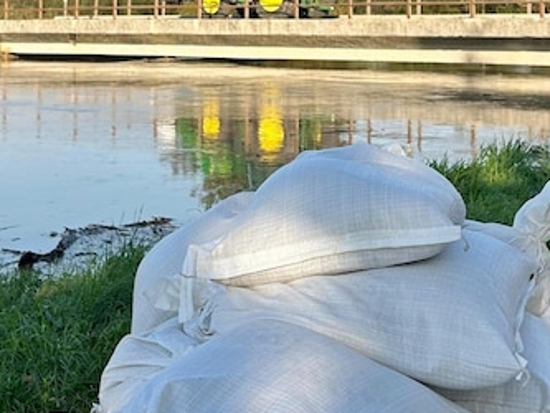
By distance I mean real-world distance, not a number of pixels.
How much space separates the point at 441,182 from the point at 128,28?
24.2 metres

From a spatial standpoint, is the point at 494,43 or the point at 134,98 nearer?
the point at 134,98

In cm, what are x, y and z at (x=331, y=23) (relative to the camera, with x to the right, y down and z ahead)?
(98, -318, 2333)

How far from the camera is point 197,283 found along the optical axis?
2325 millimetres

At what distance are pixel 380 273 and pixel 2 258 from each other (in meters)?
4.33

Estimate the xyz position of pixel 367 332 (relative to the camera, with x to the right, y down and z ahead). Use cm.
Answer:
(14, 19, 202)

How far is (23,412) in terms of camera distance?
10.8ft

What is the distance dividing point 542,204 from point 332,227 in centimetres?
78

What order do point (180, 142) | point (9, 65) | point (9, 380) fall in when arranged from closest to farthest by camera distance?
point (9, 380) < point (180, 142) < point (9, 65)

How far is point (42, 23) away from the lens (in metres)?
27.8

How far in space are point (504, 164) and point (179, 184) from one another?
7.45ft

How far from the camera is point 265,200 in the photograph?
2263 millimetres

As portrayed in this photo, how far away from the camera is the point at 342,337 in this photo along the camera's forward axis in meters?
2.02

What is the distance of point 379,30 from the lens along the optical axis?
75.0 ft

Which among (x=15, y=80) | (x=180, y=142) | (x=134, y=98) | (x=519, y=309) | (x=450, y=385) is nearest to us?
(x=450, y=385)

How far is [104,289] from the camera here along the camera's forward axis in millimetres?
4438

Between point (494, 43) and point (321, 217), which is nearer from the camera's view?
point (321, 217)

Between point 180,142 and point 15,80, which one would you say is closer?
point 180,142

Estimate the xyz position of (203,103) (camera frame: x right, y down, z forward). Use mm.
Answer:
(-840, -1215, 15677)

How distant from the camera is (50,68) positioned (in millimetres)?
25249

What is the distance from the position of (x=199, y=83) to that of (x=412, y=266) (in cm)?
1761

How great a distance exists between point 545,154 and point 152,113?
6361 mm

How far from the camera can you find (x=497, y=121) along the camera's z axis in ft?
43.3
